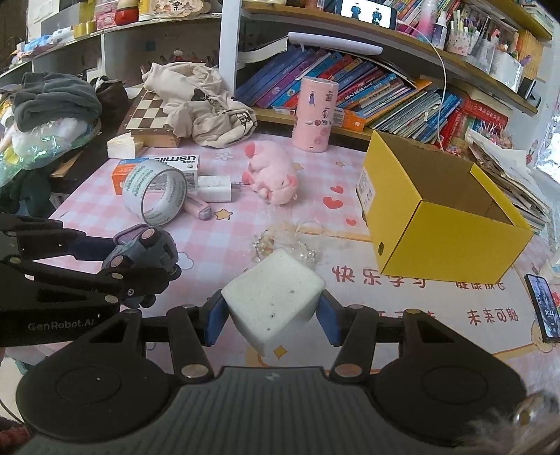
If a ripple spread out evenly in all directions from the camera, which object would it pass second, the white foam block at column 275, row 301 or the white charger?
the white charger
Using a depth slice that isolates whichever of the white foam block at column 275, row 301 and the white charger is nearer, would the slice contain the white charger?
no
